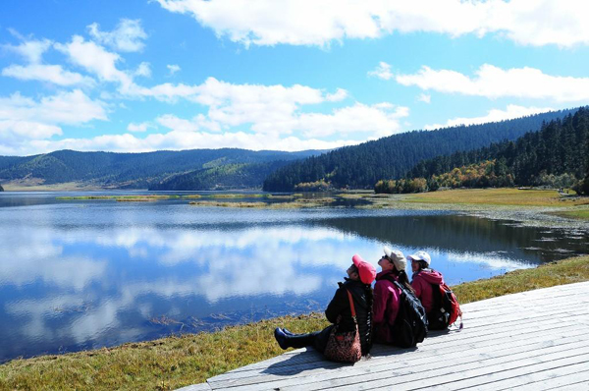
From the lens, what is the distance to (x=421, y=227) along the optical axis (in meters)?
53.5

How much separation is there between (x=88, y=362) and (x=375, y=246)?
3050 cm

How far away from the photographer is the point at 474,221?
196 feet

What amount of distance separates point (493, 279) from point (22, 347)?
2234cm

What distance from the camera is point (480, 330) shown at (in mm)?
8789

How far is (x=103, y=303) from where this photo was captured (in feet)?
66.2

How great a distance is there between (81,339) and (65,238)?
32.1 meters

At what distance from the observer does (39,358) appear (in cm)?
1284

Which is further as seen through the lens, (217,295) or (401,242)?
(401,242)

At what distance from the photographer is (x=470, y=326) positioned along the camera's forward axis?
9070 millimetres

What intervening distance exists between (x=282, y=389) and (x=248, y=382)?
598 millimetres

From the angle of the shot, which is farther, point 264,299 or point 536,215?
point 536,215

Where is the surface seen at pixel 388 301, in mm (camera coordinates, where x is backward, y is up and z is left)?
(-7754, -2094, -1860)

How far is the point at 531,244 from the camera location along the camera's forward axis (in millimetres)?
38219

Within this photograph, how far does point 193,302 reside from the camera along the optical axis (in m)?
20.3

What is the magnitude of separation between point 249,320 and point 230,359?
6735 millimetres

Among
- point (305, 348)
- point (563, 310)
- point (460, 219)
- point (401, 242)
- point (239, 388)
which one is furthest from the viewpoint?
point (460, 219)

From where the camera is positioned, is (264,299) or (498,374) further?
(264,299)

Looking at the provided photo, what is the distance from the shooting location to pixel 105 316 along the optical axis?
1808 centimetres

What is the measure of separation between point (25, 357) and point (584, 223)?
6397cm

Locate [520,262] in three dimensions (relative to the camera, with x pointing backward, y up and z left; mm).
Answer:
(-29922, -5149, -17328)

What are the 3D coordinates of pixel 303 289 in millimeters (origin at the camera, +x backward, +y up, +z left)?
(-22672, -5440, -541)

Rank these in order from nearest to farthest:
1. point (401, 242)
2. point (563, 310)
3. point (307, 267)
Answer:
point (563, 310)
point (307, 267)
point (401, 242)
